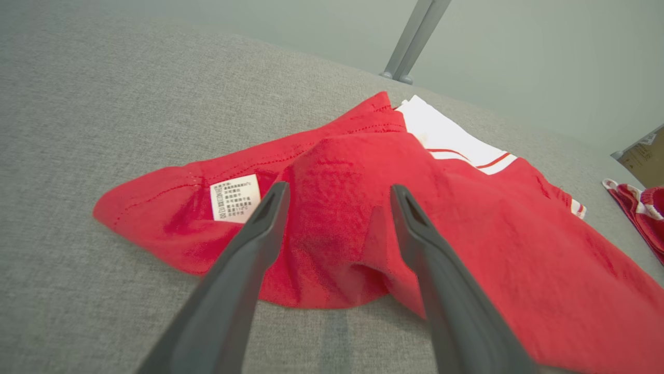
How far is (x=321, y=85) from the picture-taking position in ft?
0.787

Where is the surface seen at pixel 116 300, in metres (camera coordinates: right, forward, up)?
(-0.089, 0.101, -0.050)

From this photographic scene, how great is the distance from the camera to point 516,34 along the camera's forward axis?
0.551 meters

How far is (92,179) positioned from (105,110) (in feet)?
0.173

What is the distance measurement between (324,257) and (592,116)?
984mm

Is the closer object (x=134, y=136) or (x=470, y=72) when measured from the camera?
(x=134, y=136)

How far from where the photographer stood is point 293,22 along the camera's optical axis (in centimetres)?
48.7

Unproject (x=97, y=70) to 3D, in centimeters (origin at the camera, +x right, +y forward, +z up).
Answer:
(-16.2, 16.6, 7.6)

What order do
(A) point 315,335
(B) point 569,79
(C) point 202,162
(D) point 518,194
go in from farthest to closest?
(B) point 569,79 > (D) point 518,194 > (C) point 202,162 > (A) point 315,335

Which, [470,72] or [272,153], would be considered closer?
[272,153]

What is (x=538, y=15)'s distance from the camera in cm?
51.7

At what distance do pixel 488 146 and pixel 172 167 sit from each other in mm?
276

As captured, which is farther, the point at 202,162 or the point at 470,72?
the point at 470,72

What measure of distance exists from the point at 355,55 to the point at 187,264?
1.861 feet

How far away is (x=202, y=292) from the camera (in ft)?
0.205

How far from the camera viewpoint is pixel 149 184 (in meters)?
0.121

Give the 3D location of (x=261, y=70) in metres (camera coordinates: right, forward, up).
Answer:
(-0.062, 0.224, 0.098)

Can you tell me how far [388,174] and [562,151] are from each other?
358 mm

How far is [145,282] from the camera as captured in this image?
10.8cm

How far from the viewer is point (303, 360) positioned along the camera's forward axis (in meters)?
0.110

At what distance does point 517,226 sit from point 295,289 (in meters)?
0.134

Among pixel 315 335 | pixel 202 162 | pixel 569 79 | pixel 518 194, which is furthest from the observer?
pixel 569 79

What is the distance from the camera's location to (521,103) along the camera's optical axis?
684 mm
